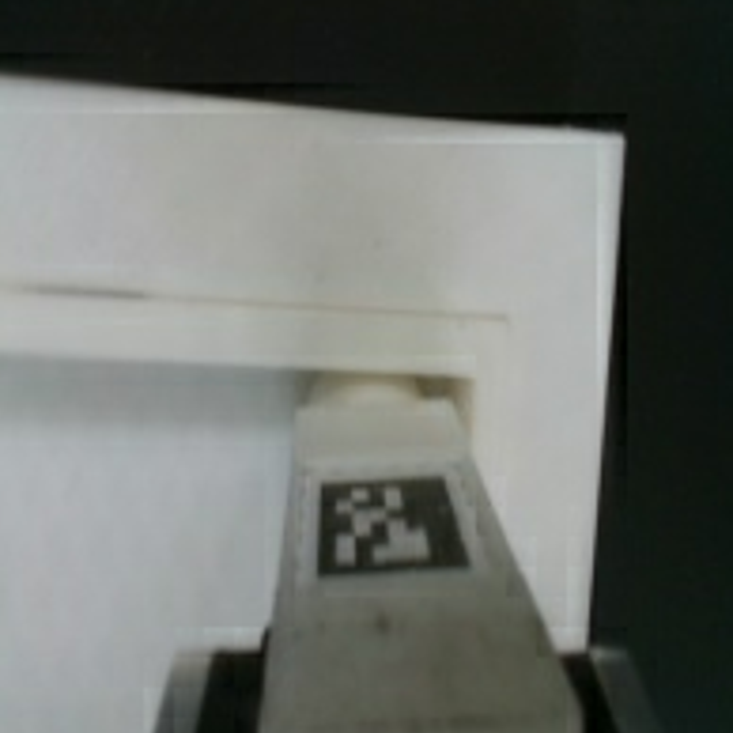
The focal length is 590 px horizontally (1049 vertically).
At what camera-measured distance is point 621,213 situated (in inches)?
5.68

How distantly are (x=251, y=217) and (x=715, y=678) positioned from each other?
141 mm

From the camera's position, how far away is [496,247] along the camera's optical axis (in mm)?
116

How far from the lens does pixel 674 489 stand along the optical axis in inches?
6.07

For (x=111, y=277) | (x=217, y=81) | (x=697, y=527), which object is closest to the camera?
(x=111, y=277)

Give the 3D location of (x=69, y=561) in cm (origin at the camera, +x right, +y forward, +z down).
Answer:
(-7.3, 14.7, 2.7)

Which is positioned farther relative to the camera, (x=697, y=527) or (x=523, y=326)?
(x=697, y=527)

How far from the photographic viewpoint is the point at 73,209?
11.1 cm

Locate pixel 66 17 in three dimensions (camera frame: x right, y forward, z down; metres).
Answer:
(-0.066, 0.132, -0.043)

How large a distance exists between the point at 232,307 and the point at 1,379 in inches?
2.57

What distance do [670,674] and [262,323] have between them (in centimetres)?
12.3

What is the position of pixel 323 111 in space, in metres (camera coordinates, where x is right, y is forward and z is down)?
(-0.008, 0.111, -0.027)

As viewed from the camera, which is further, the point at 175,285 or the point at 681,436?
the point at 681,436

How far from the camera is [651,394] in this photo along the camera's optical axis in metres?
0.151

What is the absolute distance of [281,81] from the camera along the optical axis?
13.6 cm

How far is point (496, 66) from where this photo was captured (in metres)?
0.138

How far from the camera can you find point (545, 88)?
0.140m

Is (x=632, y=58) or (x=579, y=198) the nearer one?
(x=579, y=198)

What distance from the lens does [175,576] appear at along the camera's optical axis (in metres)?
0.148

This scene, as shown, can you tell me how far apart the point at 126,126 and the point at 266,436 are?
5.3 centimetres

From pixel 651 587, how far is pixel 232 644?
0.358 feet

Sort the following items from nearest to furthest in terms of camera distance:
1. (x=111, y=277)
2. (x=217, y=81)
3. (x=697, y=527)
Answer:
(x=111, y=277)
(x=217, y=81)
(x=697, y=527)
